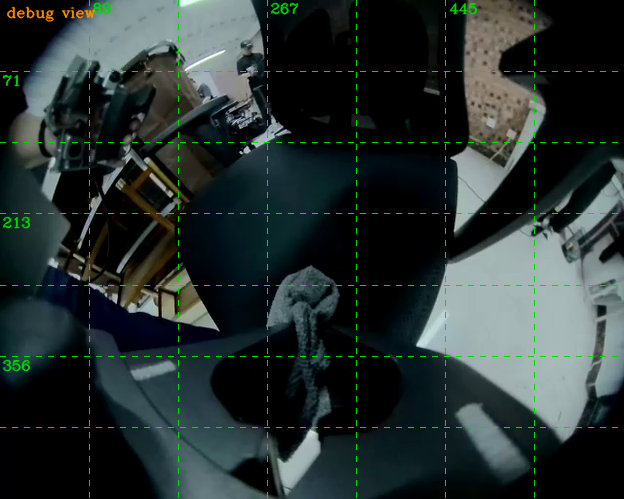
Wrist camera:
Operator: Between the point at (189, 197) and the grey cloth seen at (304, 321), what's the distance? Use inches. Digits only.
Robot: 29
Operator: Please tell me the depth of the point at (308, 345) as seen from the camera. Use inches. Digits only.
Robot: 3
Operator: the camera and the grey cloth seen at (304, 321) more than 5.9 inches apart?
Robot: no
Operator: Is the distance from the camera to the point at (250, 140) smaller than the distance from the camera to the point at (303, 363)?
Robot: no
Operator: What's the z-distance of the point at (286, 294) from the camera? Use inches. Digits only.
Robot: 4
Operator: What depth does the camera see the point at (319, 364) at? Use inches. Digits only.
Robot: 3
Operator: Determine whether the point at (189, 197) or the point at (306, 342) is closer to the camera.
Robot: point at (306, 342)
